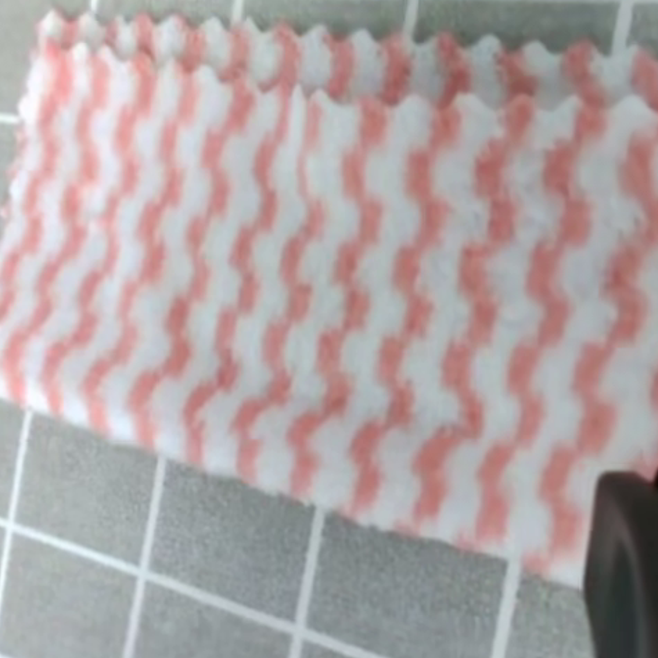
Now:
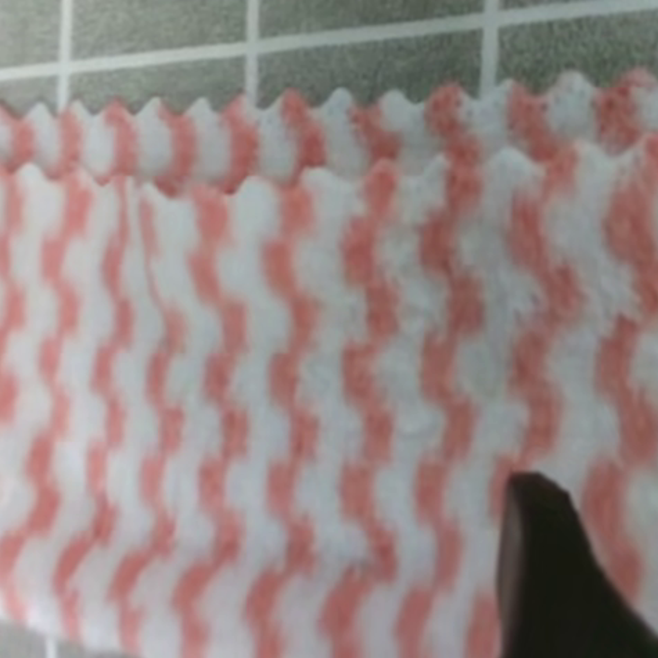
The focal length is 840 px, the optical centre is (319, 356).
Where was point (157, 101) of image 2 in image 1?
[322, 27]
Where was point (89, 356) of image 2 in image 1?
[234, 234]
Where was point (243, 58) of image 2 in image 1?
[406, 2]
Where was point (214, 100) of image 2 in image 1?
[374, 32]
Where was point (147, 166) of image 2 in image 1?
[307, 81]
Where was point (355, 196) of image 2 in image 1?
[496, 121]
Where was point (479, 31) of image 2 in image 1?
[617, 4]
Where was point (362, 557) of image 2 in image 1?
[453, 419]
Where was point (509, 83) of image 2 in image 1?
[636, 48]
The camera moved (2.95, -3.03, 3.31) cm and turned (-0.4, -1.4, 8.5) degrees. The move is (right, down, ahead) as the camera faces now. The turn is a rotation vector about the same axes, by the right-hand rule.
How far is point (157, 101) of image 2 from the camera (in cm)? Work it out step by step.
Same point in image 1: (322, 27)
Lens distortion: small
Without the rotation = (322, 27) rotated by (0.4, 1.4, -8.5) degrees = (293, 22)
Disparity in x = 293 − 157 = 136 px
Pixels from centre = 293 − 319 = -26 px
Depth = (focal length × move right − pixels from centre × move ahead) / disparity = (840 × 2.95 − (-26) × 3.31) / 136 = (2478 − (-86.06)) / 136 = 2564.06 / 136 = 18.9 cm
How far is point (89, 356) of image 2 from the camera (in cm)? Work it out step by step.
Same point in image 1: (234, 234)
Lens distortion: small
Without the rotation = (234, 234) rotated by (0.4, 1.4, -8.5) degrees = (237, 241)
Disparity in x = 237 − 89 = 148 px
Pixels from centre = 237 − 319 = -82 px
Depth = (focal length × move right − pixels from centre × move ahead) / disparity = (840 × 2.95 − (-82) × 3.31) / 148 = (2478 − (-271.42)) / 148 = 2749.42 / 148 = 18.6 cm
